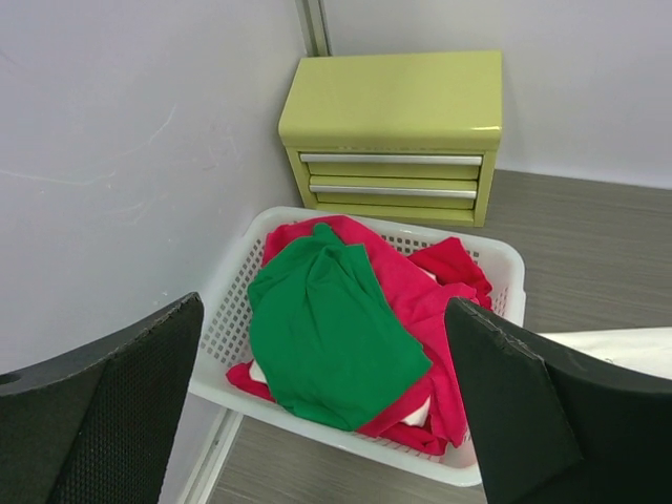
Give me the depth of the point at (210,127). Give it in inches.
Relative to the camera, the point at (210,127) sits at a depth of 17.5 inches.
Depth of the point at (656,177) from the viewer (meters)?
The point at (656,177) lies at roughly 0.602 meters from the camera.
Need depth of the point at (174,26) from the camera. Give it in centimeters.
From the lens, the point at (174,26) is about 37.1 centimeters away.
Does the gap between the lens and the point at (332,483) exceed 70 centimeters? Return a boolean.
false
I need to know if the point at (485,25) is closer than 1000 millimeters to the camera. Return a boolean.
true
